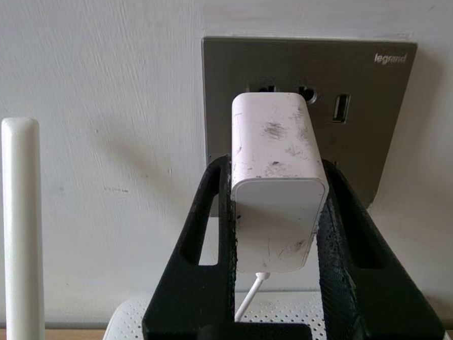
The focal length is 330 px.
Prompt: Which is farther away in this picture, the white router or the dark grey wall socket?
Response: The white router.

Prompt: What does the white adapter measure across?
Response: Approximately 28 millimeters.

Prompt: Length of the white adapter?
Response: Approximately 67 millimeters.

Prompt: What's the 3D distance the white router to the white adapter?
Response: Approximately 151 millimeters.

